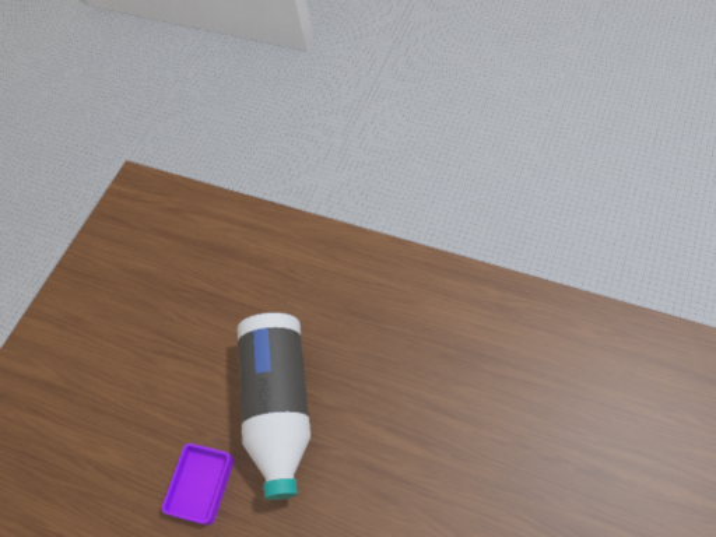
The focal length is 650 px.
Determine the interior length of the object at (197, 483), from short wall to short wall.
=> 6 cm.
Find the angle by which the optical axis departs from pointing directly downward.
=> 29 degrees.
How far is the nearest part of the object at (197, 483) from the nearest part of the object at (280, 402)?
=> 2 cm.
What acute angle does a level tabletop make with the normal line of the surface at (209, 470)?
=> 90 degrees.
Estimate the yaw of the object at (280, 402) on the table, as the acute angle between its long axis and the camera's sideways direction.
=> 82 degrees.
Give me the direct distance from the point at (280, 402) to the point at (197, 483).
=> 13 cm.
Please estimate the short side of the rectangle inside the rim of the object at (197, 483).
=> 5 cm.
